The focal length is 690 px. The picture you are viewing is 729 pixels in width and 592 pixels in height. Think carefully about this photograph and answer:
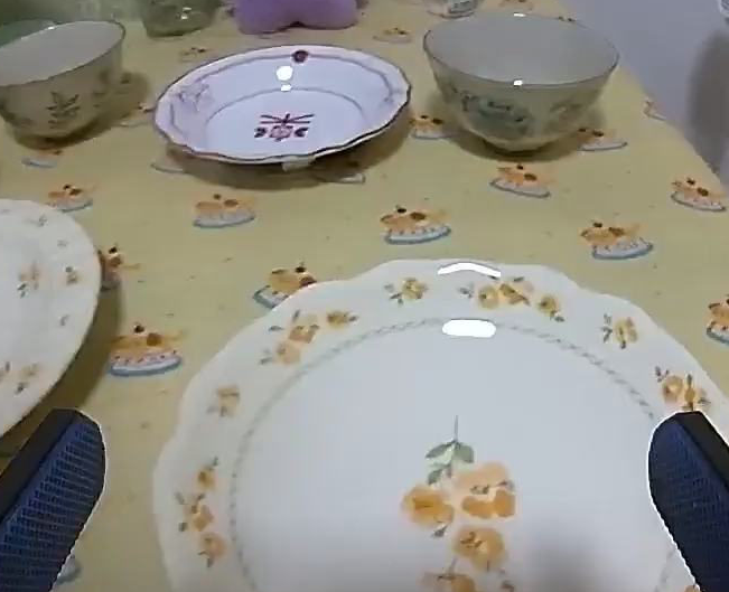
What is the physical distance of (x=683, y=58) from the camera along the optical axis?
0.79 m

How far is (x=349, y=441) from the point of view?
0.903ft

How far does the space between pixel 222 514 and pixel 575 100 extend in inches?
11.79

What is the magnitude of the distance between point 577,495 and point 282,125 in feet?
1.09

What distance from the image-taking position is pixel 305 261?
1.225 ft

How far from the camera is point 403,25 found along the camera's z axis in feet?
2.06

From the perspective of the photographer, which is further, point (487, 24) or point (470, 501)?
point (487, 24)

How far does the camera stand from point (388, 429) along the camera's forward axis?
0.915 ft

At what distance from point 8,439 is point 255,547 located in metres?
0.14

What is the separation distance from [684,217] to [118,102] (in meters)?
0.44

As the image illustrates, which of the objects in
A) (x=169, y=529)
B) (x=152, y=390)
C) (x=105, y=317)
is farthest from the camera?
(x=105, y=317)

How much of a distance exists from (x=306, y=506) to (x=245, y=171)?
25.5cm

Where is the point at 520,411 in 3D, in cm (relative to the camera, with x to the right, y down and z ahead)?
(6.4, 4.9, 28.1)

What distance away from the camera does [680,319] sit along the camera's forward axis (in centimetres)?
32.2

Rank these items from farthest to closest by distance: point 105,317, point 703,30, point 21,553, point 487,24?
point 703,30 → point 487,24 → point 105,317 → point 21,553

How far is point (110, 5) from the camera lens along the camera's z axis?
2.305 feet

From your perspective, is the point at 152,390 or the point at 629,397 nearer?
the point at 629,397

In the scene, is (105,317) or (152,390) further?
(105,317)

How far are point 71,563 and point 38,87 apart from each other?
0.33 metres

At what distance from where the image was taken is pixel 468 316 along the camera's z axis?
307 millimetres

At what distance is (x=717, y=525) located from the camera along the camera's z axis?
8.7 centimetres

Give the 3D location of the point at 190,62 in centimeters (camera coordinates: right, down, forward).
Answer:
(-15.9, -21.0, 58.9)

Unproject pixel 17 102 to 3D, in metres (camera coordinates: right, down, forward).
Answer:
(-0.247, -0.132, 0.431)
